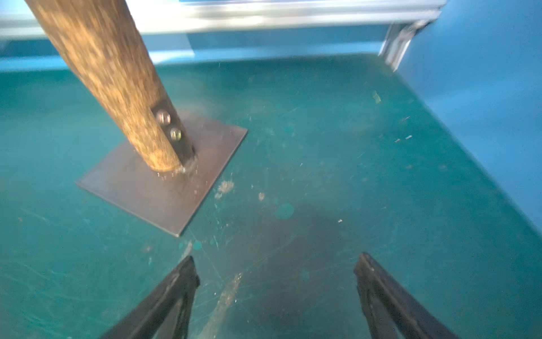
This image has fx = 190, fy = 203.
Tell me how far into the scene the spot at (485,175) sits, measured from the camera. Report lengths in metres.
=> ~0.228 metres.
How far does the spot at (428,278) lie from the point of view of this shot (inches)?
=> ~6.5 inches.
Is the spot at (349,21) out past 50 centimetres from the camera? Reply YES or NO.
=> NO.
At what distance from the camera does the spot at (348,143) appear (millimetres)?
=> ~261 millimetres.
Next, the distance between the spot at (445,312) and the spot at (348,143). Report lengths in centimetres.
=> ~17.9 centimetres.
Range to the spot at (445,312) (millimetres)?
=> ~150 millimetres.
